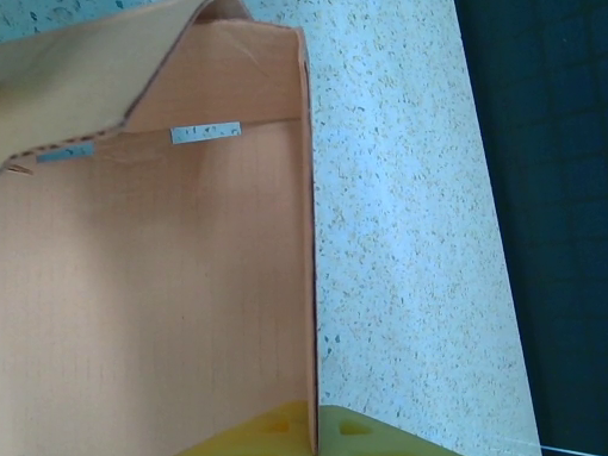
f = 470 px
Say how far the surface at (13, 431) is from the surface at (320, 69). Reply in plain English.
Looks like 21.8 cm.
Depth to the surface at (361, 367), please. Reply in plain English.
It's 26.5 cm away.
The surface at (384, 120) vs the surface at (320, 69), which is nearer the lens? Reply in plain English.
The surface at (320, 69), I think.
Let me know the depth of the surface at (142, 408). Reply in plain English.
It's roughly 13.3 cm from the lens.
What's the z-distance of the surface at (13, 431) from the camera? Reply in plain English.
I'd say 13.4 cm.
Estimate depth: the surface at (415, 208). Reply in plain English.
About 32.5 cm from the camera.
